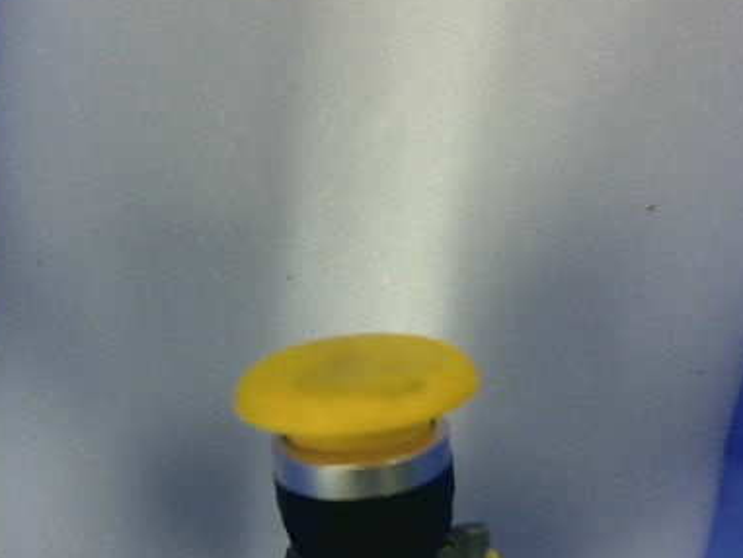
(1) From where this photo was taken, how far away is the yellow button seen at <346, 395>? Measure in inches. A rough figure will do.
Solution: 6in.
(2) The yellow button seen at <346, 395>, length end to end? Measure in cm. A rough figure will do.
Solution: 4cm.
